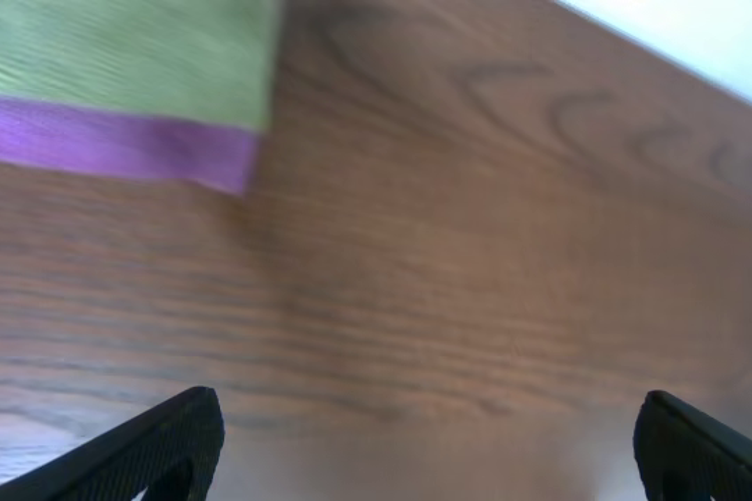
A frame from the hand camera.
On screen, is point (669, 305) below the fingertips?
no
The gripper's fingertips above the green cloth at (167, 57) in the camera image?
no
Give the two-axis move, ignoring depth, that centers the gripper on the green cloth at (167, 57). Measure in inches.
left: 3.4 and up: 2.5
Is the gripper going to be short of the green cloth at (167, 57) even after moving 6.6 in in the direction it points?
no
